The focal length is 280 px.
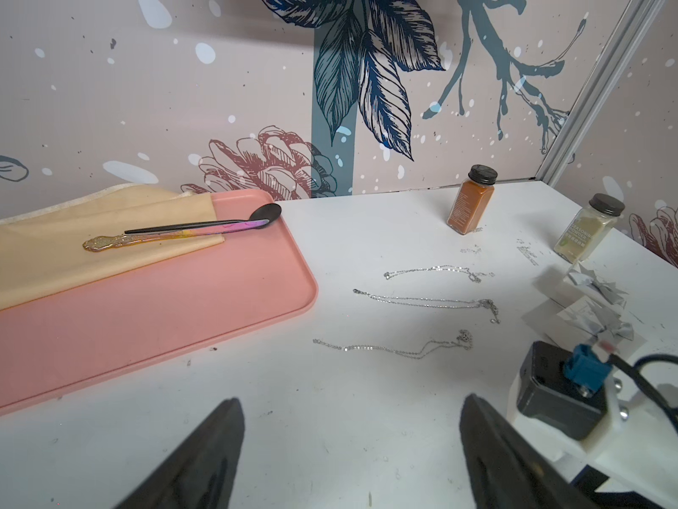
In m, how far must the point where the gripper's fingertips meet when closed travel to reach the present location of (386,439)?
0.20

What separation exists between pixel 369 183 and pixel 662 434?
1.696ft

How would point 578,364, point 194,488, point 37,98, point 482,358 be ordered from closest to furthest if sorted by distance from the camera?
point 194,488
point 578,364
point 482,358
point 37,98

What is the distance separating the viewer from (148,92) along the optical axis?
39.1cm

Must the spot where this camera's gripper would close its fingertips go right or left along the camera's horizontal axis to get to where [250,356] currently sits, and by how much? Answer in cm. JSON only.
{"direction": "left", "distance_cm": 9.4}

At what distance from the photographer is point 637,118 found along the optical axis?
57.1 centimetres

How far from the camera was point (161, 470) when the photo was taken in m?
0.07

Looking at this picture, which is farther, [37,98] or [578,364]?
[37,98]

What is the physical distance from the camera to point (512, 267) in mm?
450

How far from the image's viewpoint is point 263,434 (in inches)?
9.82

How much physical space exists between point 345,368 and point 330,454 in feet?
0.24

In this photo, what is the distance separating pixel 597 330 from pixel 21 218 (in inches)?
28.24

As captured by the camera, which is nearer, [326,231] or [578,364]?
[578,364]

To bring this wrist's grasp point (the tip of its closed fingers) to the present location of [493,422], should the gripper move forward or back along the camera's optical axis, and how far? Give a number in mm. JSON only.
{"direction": "back", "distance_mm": 17}

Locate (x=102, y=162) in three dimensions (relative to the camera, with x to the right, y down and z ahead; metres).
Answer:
(-0.335, -0.122, 0.418)

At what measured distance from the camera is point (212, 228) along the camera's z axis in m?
0.42

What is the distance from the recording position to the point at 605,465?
0.16m

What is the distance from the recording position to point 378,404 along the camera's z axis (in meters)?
0.28

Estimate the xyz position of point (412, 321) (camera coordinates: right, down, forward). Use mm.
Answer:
(92, 77, 353)

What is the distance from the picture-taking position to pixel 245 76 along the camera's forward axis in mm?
418

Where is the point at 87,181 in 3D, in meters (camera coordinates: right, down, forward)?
(-0.362, -0.098, 0.425)

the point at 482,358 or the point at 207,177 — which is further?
the point at 207,177

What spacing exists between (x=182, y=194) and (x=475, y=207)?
18.34 inches

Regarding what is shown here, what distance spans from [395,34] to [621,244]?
0.56 metres

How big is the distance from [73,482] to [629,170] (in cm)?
97.0

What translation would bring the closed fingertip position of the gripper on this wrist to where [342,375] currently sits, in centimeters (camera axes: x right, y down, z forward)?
(0.0, 6.6, 19.8)

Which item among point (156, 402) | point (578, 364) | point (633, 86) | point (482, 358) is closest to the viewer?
point (578, 364)
